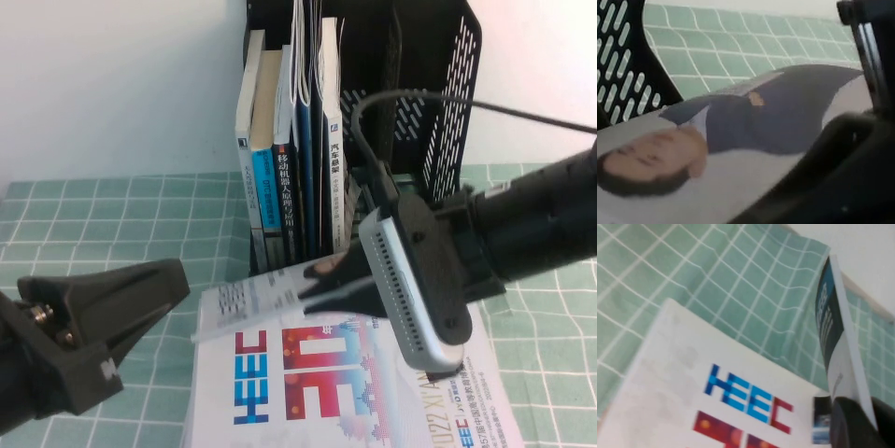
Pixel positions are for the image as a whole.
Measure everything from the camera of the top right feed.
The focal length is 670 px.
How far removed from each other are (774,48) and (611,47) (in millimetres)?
354

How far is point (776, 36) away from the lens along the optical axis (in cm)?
90.4

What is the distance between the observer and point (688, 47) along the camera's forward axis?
758 millimetres

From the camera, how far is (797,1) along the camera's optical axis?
95.3 cm

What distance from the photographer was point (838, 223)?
232 millimetres

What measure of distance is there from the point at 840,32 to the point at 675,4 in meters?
0.33

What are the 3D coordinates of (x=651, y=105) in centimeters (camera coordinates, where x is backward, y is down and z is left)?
(-53.0, -0.5, 7.5)

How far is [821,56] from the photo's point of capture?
3.104 ft

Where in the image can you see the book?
[633,167]

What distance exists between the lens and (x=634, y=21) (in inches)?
21.43

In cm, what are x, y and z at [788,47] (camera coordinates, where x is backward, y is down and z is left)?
(-90.4, -8.7, -5.6)

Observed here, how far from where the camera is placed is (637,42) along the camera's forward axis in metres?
0.54

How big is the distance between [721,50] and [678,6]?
0.248 ft

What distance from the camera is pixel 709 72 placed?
749mm
